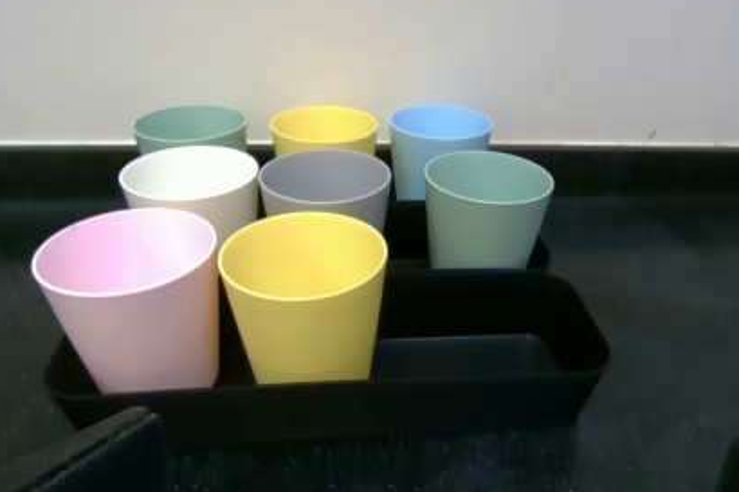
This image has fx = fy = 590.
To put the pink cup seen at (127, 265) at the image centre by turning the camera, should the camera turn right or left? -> left
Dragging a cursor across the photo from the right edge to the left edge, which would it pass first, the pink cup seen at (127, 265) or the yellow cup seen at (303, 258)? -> the yellow cup
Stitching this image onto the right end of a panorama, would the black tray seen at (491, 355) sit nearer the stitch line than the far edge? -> no
